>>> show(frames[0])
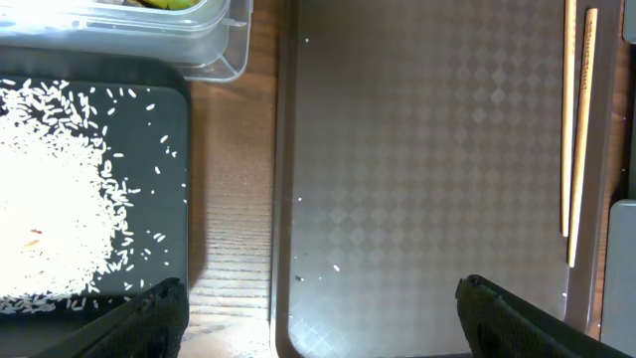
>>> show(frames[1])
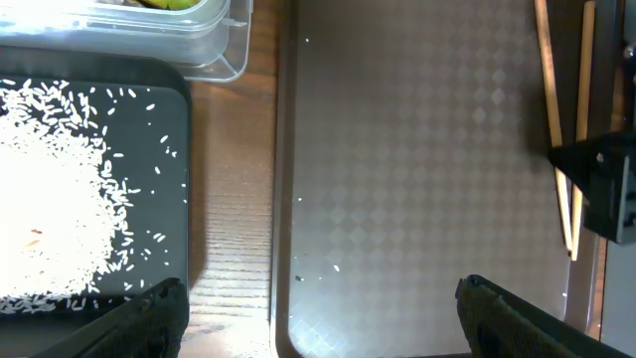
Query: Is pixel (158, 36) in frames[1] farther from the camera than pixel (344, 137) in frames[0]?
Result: Nope.
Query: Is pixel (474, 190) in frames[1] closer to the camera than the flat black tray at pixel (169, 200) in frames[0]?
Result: Nope.
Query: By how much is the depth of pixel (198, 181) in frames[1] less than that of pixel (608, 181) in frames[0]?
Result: 0.07 m.
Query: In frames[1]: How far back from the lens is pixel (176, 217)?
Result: 0.24 m.
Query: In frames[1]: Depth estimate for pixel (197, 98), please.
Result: 0.24 m.
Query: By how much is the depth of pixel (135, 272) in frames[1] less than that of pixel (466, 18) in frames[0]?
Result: 0.04 m.
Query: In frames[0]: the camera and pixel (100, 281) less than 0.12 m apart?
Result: Nope.
